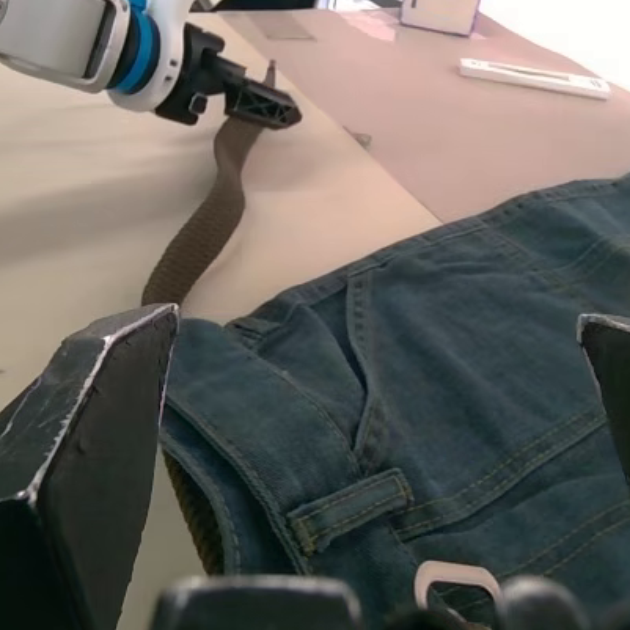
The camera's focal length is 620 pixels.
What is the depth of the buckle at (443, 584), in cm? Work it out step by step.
Real span ≈ 2.9 cm
Edges: (413, 584), (498, 584)
Span in the image = 498 − 413 = 85 px
Distance = focal length × real span / span in the image = 620 × 2.9 / 85 = 21.2 cm
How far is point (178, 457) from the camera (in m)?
0.234
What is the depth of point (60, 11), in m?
0.303
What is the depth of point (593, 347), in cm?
10.1
